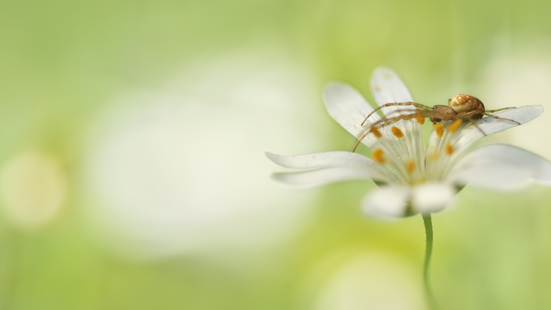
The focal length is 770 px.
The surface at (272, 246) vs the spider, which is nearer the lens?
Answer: The spider is in front.
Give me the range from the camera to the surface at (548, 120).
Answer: Estimated at 0.093 m.
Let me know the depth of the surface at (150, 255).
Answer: Roughly 0.090 m.
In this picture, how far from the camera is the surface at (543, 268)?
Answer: I'd estimate 0.075 m.
